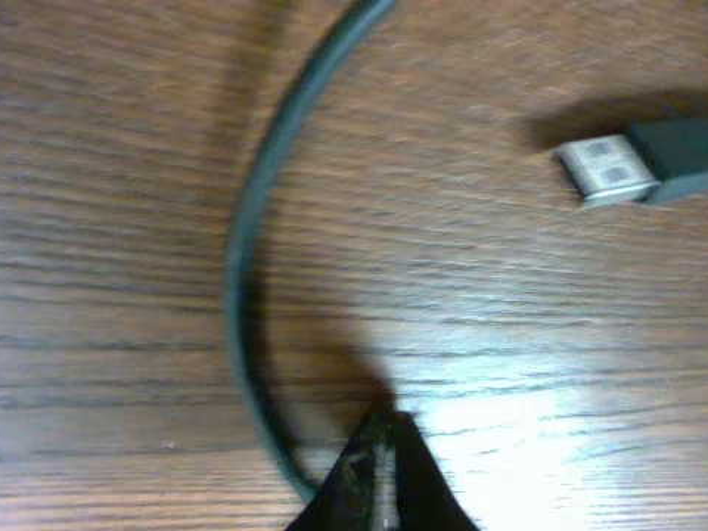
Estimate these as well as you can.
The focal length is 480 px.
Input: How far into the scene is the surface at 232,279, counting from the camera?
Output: around 0.082 meters
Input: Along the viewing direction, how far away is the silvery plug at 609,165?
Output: around 0.078 meters
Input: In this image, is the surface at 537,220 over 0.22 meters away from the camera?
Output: no
